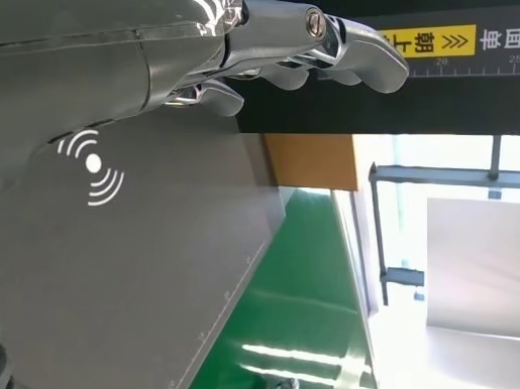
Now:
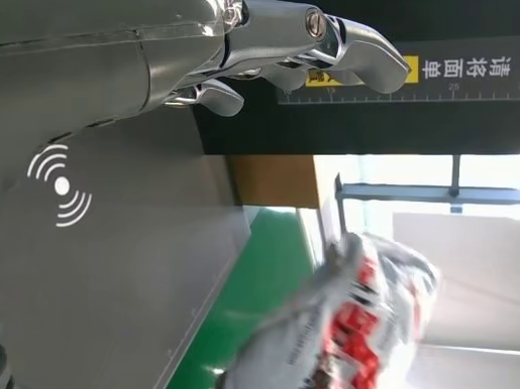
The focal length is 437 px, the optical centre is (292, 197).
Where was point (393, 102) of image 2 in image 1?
[443, 77]
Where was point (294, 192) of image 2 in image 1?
[331, 173]
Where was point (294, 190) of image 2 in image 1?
[331, 171]
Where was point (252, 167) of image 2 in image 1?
[288, 146]
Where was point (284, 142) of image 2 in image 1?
[323, 120]
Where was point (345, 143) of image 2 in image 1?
[389, 122]
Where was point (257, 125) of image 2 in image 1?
[295, 102]
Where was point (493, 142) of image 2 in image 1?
out of view
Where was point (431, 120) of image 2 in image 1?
[486, 96]
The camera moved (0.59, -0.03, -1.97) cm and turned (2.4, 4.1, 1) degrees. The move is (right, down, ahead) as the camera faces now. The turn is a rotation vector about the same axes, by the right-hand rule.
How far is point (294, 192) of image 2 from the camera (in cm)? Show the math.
Match in image 1: (331, 173)
Lens distortion: small
With the camera's turn undone = (331, 173) rotated by (-2.4, -4.1, -1) degrees = (299, 191)
Shift in x = 299 - 294 = 5 px, too small to triangulate
Depth ≈ 54.3 cm
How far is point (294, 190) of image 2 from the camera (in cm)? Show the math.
Match in image 1: (331, 171)
Lens distortion: small
With the camera's turn undone = (331, 171) rotated by (-2.4, -4.1, -1) degrees = (299, 189)
Shift in x = 299 - 294 = 5 px, too small to triangulate
Depth ≈ 54.1 cm
